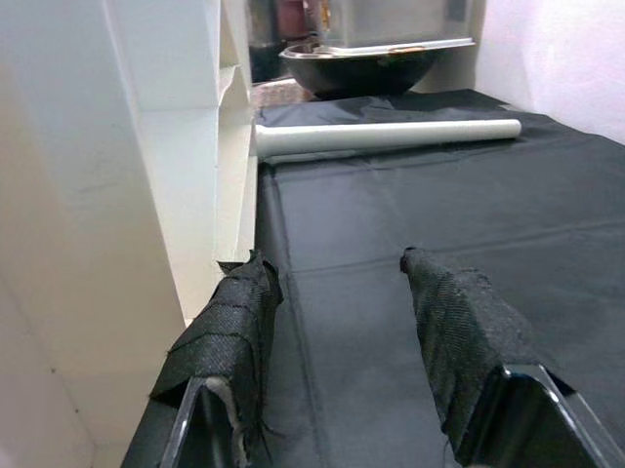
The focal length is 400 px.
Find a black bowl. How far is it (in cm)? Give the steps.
Location: (330, 77)
Opposite edges: (289, 70), (423, 76)
Span in the image = sqrt((423 - 289)^2 + (76 - 70)^2) = 134 px
Real span: about 30.4 cm
Distance from the camera = focal length * real span / span in the image = 400 * 30.4 / 134 = 90.7 cm
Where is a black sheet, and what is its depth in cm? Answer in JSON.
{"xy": [528, 209], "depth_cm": 42.1}
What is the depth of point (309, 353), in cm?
25.7
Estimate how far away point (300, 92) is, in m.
0.990
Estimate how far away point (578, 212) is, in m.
0.408
